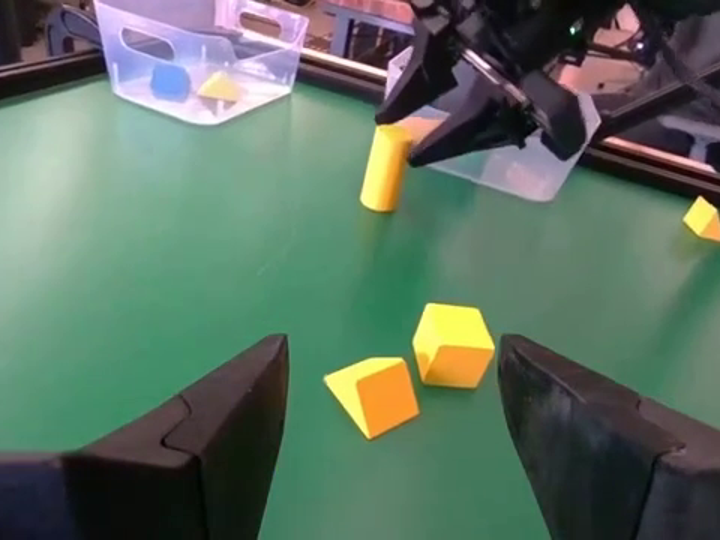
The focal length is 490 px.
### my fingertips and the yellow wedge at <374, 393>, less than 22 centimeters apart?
yes

